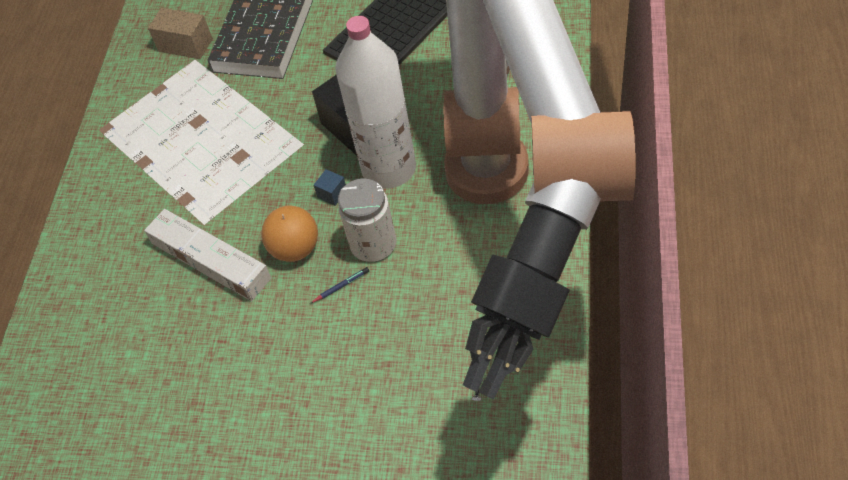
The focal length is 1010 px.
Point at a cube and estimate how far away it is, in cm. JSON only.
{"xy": [329, 187], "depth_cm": 154.5}
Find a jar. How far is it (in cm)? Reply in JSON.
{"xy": [367, 220], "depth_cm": 141.4}
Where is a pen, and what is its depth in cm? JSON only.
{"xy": [341, 284], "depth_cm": 147.6}
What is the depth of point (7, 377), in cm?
145.7
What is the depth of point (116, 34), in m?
1.834
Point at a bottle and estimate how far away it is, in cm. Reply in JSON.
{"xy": [375, 106], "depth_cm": 141.5}
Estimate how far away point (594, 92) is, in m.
2.441
